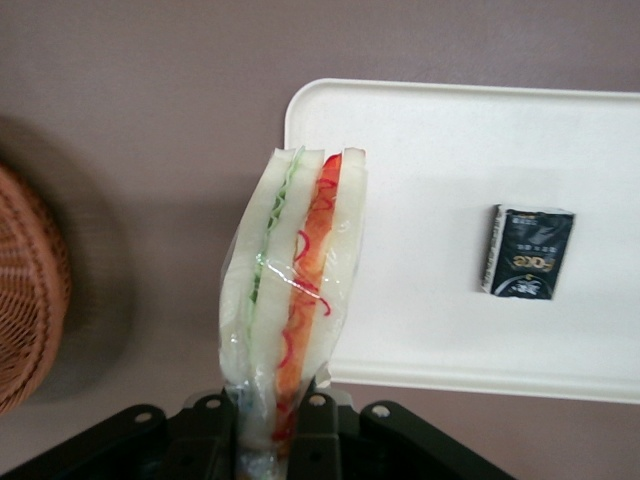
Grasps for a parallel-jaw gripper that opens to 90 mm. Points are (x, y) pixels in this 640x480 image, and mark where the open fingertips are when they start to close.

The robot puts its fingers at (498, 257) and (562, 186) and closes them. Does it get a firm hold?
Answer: No

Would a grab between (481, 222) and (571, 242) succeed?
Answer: Yes

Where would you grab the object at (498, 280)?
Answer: [[476, 245], [568, 254]]

